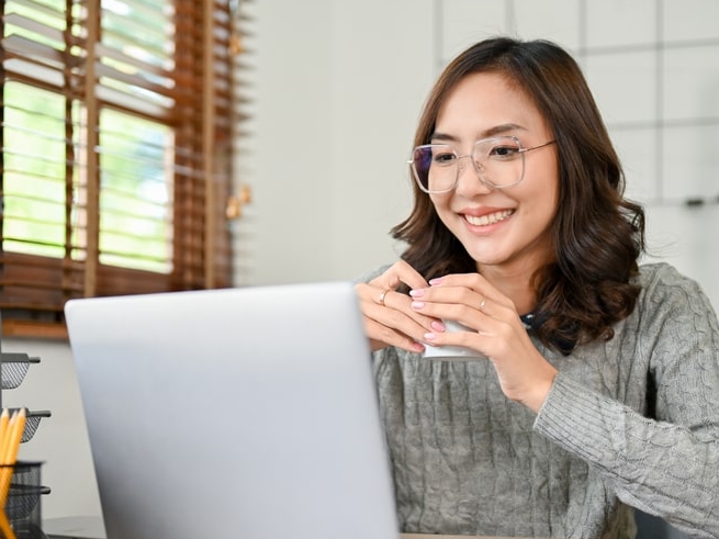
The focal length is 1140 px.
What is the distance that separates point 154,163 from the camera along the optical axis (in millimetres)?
2362

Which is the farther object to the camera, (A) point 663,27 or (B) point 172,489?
(A) point 663,27

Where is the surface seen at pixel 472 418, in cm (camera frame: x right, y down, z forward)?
(16, 21, 158)

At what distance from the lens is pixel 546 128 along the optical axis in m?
1.54

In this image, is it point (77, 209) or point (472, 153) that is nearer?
point (472, 153)

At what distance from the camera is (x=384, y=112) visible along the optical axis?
3.02m

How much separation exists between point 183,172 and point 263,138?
1.09ft

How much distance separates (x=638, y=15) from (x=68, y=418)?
69.8 inches

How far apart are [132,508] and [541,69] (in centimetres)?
85

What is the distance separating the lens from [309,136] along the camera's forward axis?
116 inches

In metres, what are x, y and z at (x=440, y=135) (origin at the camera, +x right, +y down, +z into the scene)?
(0.11, -0.18, 1.57)

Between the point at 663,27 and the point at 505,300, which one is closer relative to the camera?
the point at 505,300

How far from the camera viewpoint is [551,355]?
1552mm

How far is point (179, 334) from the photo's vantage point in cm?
94

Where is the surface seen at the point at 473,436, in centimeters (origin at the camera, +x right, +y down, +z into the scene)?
(16, 23, 157)

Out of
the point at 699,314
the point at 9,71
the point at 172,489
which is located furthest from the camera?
the point at 9,71

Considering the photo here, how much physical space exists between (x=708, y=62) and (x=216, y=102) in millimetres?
1191

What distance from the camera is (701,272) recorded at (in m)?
2.72

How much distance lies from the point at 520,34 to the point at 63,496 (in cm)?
174

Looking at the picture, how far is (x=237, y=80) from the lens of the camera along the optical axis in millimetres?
2617

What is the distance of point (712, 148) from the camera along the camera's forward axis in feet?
9.02

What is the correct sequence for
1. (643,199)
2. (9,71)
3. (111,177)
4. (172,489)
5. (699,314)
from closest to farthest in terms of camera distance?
(172,489) → (699,314) → (9,71) → (111,177) → (643,199)

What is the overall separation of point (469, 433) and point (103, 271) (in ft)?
2.85
